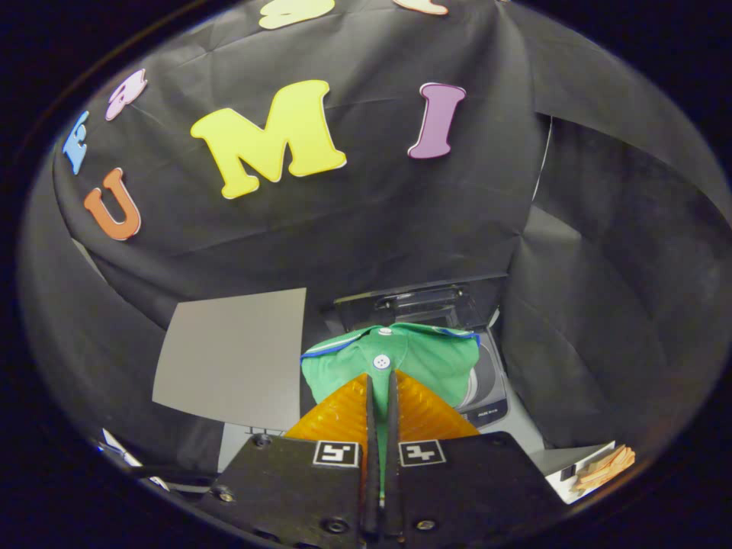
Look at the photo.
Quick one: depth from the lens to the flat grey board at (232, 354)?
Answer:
about 38.0 centimeters
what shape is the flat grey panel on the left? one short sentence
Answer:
It's roughly rectangular, with its edges looking a bit curved through the lens.
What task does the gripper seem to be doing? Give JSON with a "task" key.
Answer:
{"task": "handling a garment, apparently picking it up or putting it down at a grey machine"}
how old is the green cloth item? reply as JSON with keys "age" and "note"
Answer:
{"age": null, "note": "can't tell the age from a photo"}
